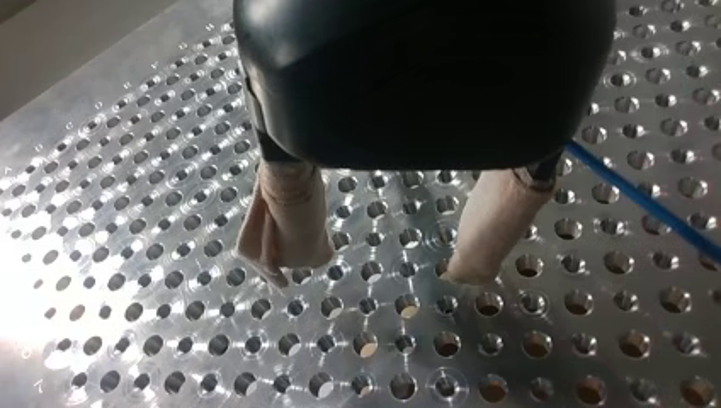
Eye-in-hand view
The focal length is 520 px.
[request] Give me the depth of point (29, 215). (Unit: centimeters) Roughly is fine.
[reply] 26 cm.
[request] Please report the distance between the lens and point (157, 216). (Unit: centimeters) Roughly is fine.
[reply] 24 cm.
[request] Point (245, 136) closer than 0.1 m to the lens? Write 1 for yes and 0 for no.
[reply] 0
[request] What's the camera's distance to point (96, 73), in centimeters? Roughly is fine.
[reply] 32 cm.
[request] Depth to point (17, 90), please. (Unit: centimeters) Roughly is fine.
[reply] 170 cm.
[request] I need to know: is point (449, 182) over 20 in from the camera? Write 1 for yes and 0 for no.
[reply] 0
